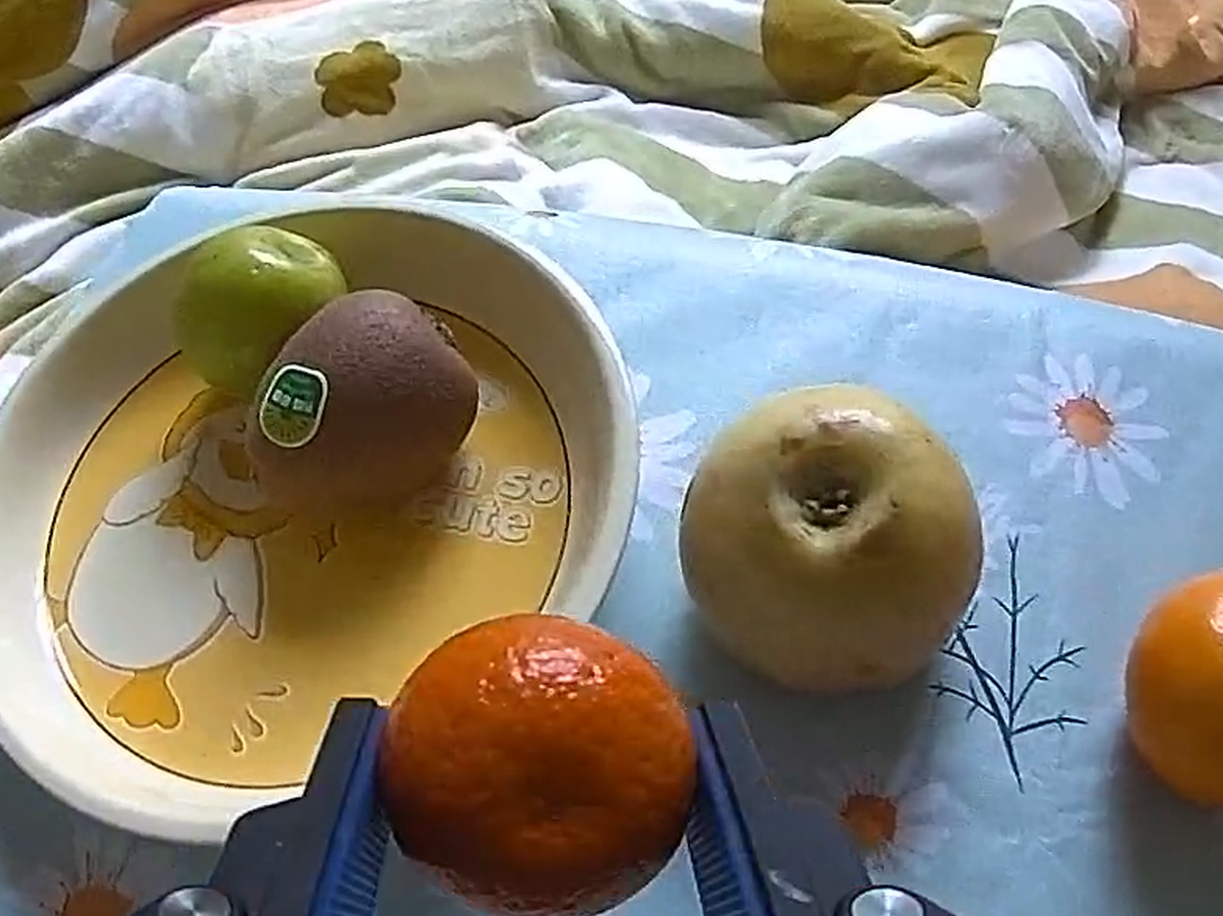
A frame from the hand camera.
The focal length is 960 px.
From the look of it, the large orange seen at (540, 744) is 9.8 centimetres from the camera.
The physical width of the large orange seen at (540, 744) comes out to 3.5 centimetres.
The z-distance from the camera to the brown kiwi seen at (366, 405) is 23.6 centimetres.
The width across the brown kiwi seen at (366, 405) works out to 6.2 centimetres.
The brown kiwi seen at (366, 405) lies at a distance from the green apple seen at (254, 285) of about 5.6 centimetres.
